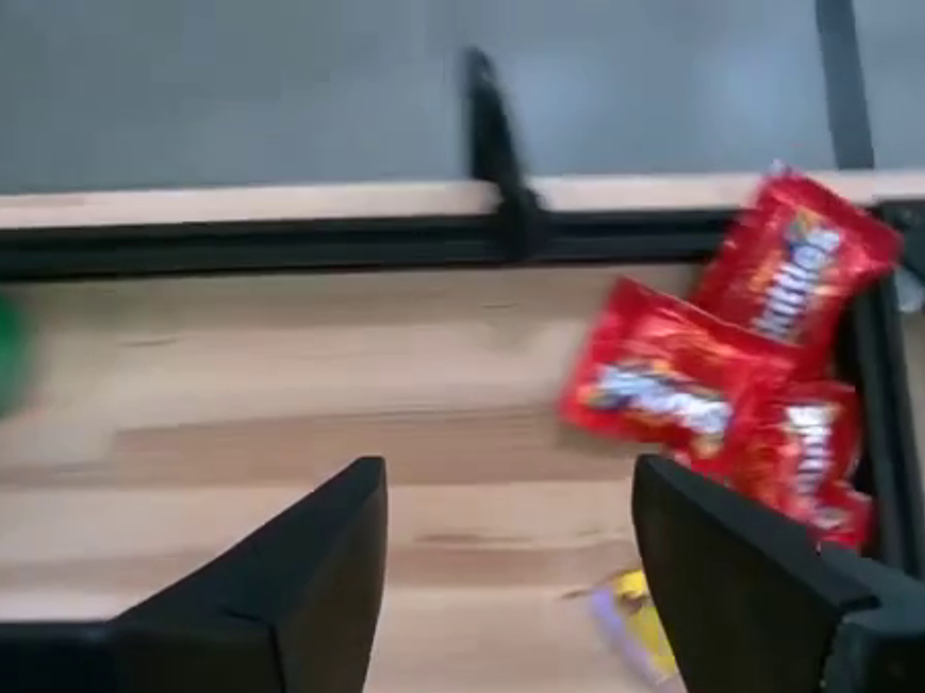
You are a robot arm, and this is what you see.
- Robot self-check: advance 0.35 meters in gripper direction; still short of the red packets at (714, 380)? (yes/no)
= No
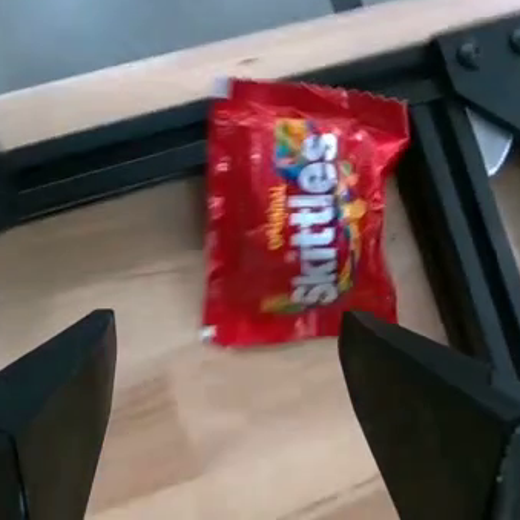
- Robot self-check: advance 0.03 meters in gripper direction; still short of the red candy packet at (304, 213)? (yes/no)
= Yes
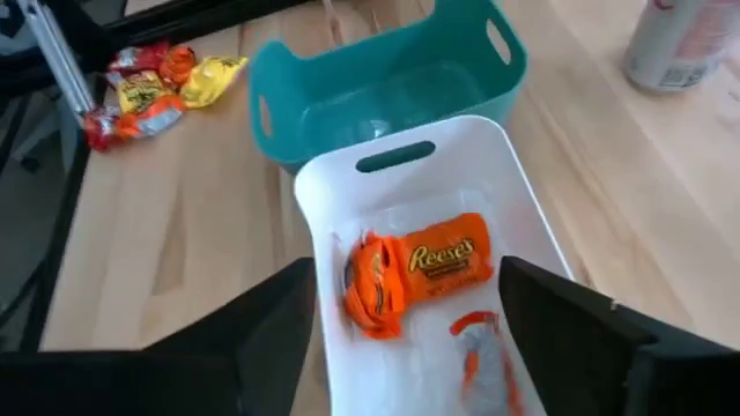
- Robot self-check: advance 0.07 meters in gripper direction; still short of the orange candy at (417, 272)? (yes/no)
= Yes
